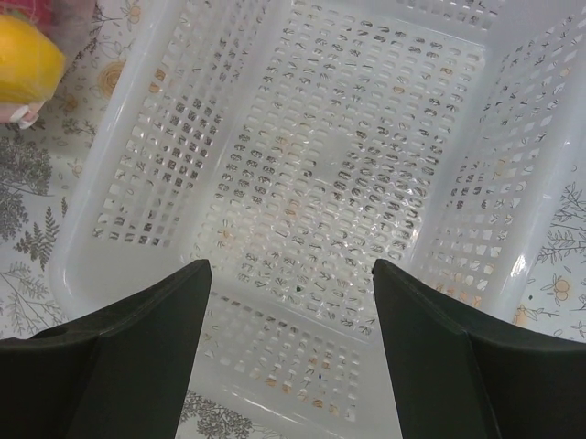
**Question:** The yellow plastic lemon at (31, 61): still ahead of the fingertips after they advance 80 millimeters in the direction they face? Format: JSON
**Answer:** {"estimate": true}

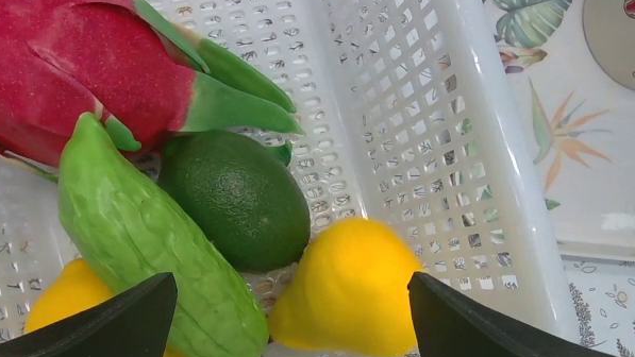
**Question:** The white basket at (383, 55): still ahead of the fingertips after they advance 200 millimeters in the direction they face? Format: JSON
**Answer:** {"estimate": false}

